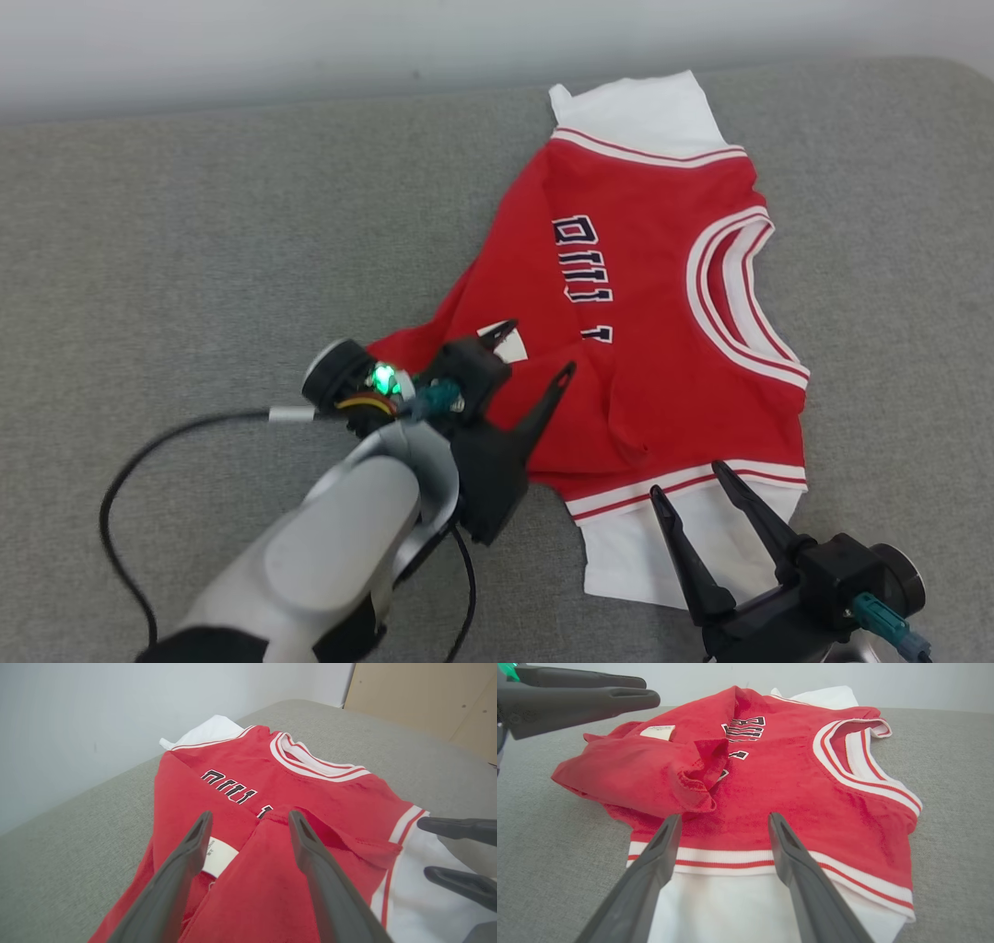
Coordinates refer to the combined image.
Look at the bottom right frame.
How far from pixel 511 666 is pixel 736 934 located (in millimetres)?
223

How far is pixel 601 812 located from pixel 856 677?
1.751 ft

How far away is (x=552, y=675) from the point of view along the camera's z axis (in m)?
0.137

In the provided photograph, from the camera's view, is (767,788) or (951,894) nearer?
(951,894)

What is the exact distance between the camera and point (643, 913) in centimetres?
6.5

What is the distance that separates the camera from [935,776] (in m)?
0.196

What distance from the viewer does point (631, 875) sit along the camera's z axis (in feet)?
0.238

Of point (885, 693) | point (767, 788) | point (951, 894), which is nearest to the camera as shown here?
point (951, 894)

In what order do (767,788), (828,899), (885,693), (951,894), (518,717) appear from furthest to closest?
(885,693) > (767,788) > (951,894) > (518,717) > (828,899)

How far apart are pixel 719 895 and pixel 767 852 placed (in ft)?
0.133

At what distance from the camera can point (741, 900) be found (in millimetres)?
124

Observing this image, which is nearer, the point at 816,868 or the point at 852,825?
the point at 816,868

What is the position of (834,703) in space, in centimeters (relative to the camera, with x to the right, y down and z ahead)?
(12.8, -14.5, 32.5)

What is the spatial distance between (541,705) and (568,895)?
120 mm

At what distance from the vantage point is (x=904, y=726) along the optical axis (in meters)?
0.280

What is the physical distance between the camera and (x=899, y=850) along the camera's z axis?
13.4cm

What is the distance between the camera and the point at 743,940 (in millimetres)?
111

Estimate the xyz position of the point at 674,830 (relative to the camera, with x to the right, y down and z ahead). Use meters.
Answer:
(-0.033, 0.013, 0.098)

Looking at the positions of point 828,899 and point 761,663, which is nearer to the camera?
point 828,899

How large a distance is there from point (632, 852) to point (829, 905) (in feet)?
0.420

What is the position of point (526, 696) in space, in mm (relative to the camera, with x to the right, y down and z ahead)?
(-110, -54, 100)

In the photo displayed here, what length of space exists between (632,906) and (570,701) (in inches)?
4.72

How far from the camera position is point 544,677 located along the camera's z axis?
0.439ft
